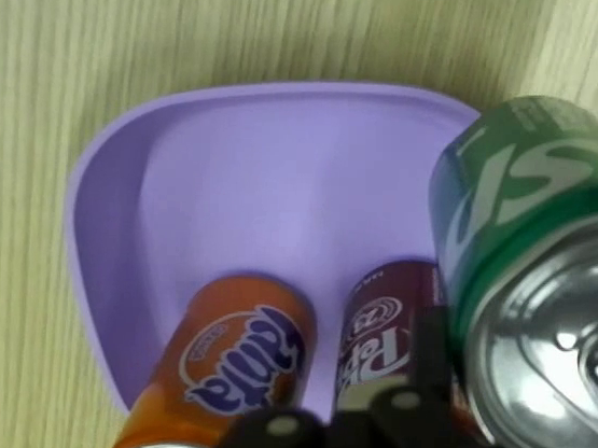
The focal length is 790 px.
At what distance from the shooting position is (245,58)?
0.995 feet

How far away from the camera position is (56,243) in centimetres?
35.2

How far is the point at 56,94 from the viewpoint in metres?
0.321

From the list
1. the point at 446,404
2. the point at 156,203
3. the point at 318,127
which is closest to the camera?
the point at 446,404

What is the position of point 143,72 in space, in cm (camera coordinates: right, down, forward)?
(-5.6, -5.6, 31.2)

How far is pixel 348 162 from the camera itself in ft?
1.026

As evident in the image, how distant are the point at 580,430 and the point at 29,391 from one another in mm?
310

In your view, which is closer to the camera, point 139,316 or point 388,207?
point 388,207

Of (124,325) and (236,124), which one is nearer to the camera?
(236,124)

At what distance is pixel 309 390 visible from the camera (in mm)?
365

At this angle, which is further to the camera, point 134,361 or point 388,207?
point 134,361

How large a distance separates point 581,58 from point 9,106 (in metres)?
0.217

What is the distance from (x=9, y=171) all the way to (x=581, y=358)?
266mm

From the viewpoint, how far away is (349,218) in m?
0.323

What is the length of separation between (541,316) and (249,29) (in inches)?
7.69

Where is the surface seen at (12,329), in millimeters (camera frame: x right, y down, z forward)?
(-124, 47, 375)

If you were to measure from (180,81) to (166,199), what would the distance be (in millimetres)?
49

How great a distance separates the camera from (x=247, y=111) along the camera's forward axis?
31.0 cm

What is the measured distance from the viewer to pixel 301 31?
0.296 m

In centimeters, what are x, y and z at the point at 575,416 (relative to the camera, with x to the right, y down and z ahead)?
(5.0, 3.5, 13.6)

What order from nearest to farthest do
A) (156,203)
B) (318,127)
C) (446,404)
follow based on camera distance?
(446,404) < (318,127) < (156,203)

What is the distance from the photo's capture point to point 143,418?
26.4 centimetres

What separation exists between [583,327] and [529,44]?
177 millimetres
